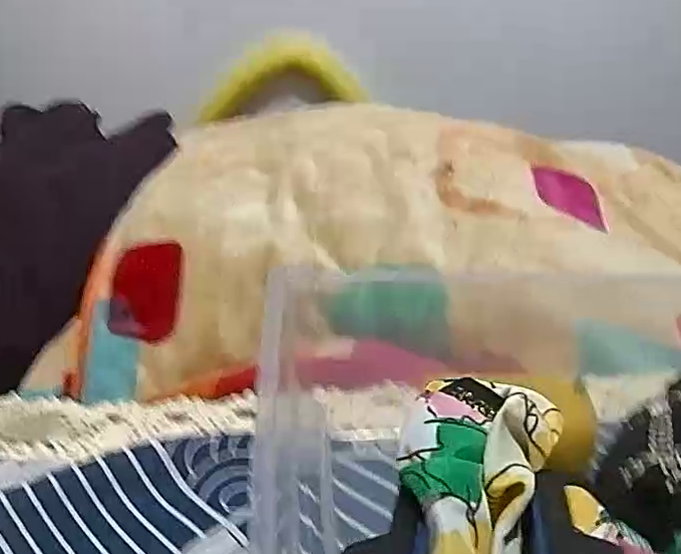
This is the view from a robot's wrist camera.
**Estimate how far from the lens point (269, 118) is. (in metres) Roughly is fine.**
0.7 m.

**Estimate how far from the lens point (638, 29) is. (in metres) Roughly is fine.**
1.3 m.

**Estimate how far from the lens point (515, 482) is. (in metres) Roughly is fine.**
0.1 m.

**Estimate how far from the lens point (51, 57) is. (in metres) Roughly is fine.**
1.3 m.

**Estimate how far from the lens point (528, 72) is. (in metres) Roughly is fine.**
1.4 m.

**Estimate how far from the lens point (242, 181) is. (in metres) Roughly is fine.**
0.6 m.

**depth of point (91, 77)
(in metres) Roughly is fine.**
1.4 m.

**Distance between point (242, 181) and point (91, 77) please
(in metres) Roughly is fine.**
1.0 m.

